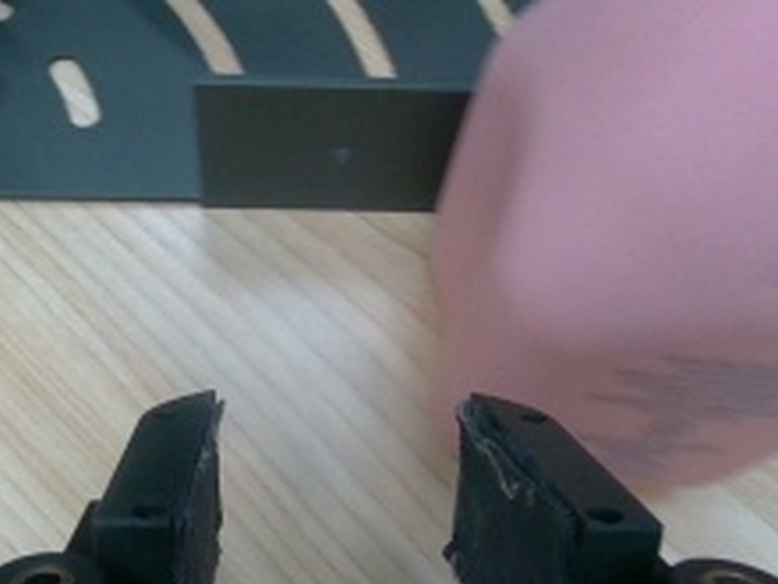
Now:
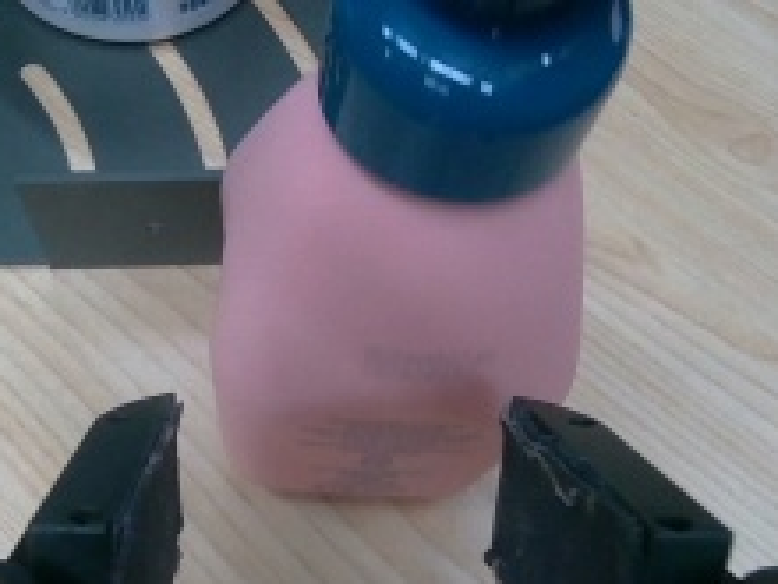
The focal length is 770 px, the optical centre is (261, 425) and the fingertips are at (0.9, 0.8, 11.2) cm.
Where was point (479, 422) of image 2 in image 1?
out of view
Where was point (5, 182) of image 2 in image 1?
[150, 105]
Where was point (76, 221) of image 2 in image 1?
[252, 140]
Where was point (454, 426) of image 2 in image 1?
out of view
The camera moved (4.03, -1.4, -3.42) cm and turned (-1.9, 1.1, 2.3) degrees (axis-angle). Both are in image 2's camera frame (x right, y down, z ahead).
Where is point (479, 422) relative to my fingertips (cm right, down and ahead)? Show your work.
Same point in image 1: out of view, so can't triangulate
Depth by eye ~ 12.8 cm
Right of the camera = (x - centre x) * depth / focal length = (479 - 261) * 12.8 / 770 = 3.6 cm
Down from the camera = (y - centre y) * depth / focal length = (422 - 425) * 12.8 / 770 = 0.0 cm
From the fingertips = (right, down, depth) - fingertips = (3.6, 0.0, 12.8) - (0.9, 0.8, 11.2) = (2.7, -0.8, 1.6) cm
Would closing now pinch that exact spot? no
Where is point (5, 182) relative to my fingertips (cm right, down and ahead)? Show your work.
Same point in image 1: (150, 105)
Lens distortion: small
With the camera's turn undone = (150, 105) rotated by (1.9, -1.1, -2.3) degrees = (120, 79)
Shift in x = 120 - 5 = 115 px
Pixels from centre = 120 - 261 = -141 px
Depth = (focal length * move right - pixels from centre * move ahead) / shift = (770 * 4.03 - (-141) * (-3.42)) / 115 = (3103.1 - 482.22) / 115 = 2620.88 / 115 = 22.8 cm
Right of the camera = (x - centre x) * depth / focal length = (5 - 261) * 22.8 / 770 = -7.6 cm
Down from the camera = (y - centre y) * depth / focal length = (182 - 425) * 22.8 / 770 = -7.2 cm
From the fingertips = (right, down, depth) - fingertips = (-7.6, -7.2, 22.8) - (0.9, 0.8, 11.2) = (-8.5, -8.0, 11.6) cm
Would closing now pinch that exact spot? no
